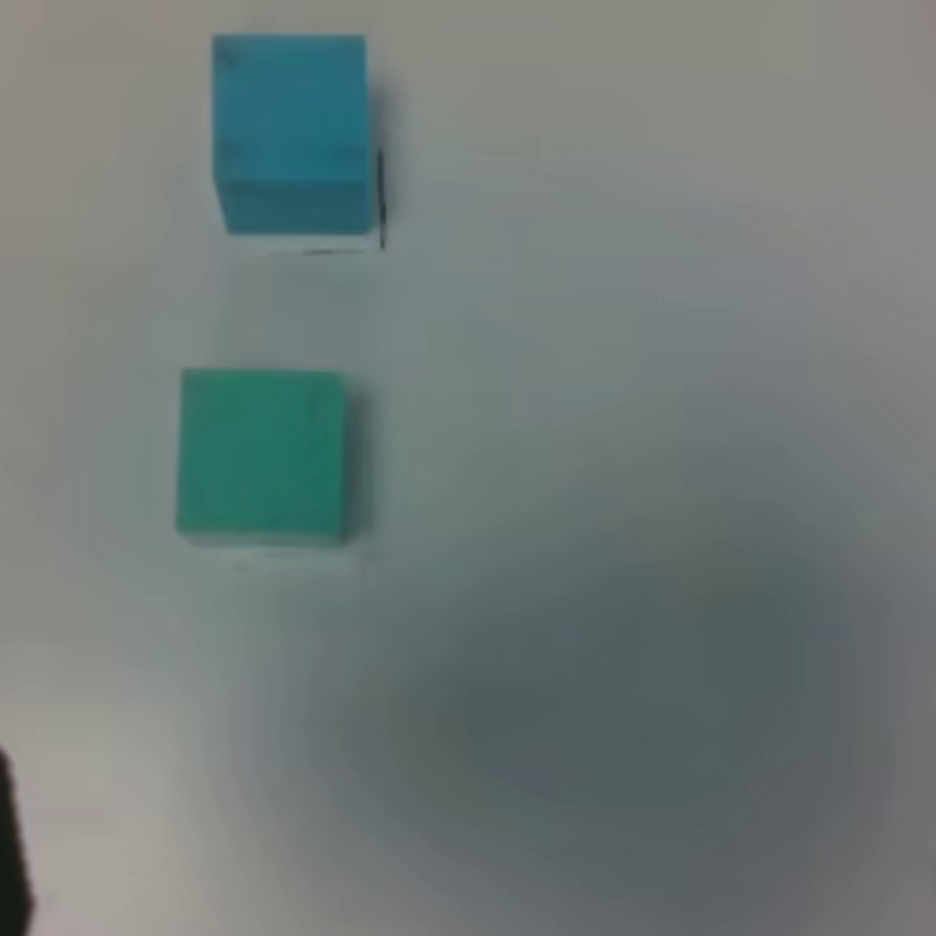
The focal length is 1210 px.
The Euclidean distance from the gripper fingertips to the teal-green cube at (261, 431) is 18.6 centimeters.
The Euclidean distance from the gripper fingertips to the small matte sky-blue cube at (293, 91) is 23.2 centimeters.
